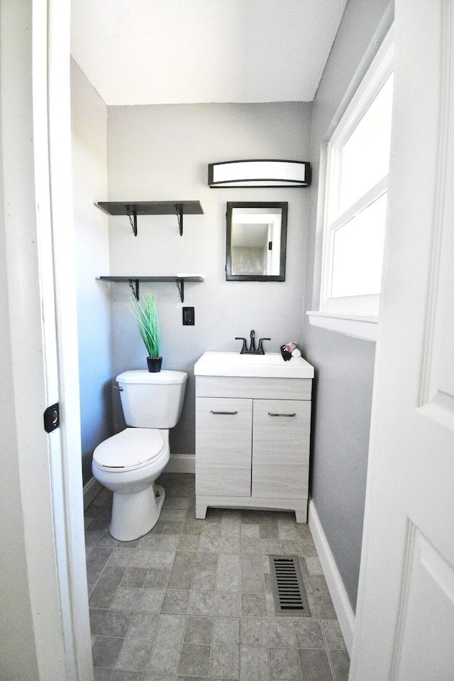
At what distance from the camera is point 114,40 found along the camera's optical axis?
128cm

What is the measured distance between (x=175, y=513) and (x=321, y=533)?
813 mm

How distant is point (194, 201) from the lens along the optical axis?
1530 mm

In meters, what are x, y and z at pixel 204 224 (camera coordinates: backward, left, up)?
(-1.77, 0.15, 0.78)

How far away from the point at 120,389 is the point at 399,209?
1.61 m

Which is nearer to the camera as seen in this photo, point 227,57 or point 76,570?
point 76,570

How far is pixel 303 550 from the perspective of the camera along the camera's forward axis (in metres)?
1.31

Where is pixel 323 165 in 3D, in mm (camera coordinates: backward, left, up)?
(-1461, -536, 975)

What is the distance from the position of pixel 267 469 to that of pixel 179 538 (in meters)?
0.57

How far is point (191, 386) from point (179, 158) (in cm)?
155

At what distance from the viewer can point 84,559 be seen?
0.70 meters

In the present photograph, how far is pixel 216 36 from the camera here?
125 cm

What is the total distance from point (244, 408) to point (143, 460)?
1.85 feet

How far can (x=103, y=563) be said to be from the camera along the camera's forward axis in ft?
4.03

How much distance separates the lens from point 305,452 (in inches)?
55.9

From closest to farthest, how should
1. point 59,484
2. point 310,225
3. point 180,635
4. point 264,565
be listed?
1. point 59,484
2. point 180,635
3. point 264,565
4. point 310,225

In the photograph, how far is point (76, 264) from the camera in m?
1.48

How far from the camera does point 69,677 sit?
0.67 m

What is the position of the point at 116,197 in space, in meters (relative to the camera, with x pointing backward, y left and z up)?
(-1.80, 0.76, 0.98)

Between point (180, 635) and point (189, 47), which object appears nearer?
point (180, 635)

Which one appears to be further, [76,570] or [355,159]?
[355,159]

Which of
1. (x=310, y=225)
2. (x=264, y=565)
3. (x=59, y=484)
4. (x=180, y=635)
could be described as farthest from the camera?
(x=310, y=225)

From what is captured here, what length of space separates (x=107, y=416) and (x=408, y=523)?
5.94 feet
